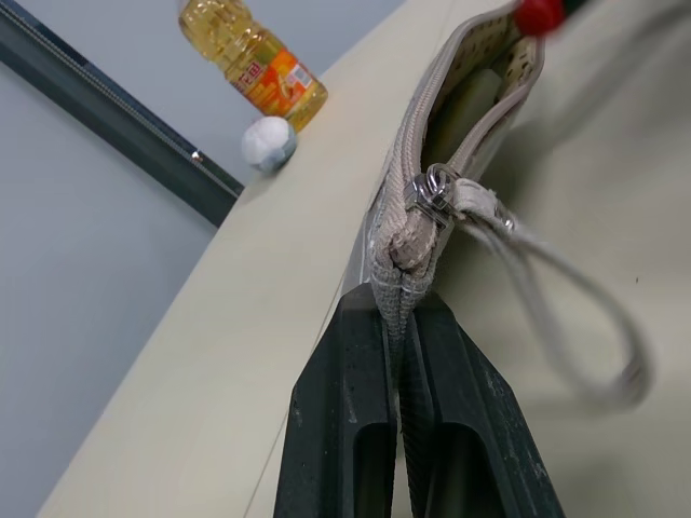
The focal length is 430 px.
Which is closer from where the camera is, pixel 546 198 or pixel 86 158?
pixel 546 198

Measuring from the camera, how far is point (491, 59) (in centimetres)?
14.9

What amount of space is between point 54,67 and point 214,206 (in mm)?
370

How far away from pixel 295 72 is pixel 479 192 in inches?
23.39

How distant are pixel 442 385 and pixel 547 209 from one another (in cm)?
13.2

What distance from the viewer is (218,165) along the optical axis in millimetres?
903

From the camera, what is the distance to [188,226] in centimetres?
91.9

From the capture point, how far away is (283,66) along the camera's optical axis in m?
0.60

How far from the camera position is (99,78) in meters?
0.78

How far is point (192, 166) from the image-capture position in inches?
34.80

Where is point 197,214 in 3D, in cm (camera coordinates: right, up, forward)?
(-32.8, 10.8, 94.1)

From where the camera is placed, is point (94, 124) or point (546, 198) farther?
point (94, 124)

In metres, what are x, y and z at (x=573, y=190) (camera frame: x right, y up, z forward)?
(0.090, 0.029, 0.168)

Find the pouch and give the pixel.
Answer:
(460,109)

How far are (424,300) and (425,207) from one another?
17 mm

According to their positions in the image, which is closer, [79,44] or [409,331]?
[409,331]

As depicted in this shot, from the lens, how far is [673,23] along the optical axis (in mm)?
188

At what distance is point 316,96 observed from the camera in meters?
0.62
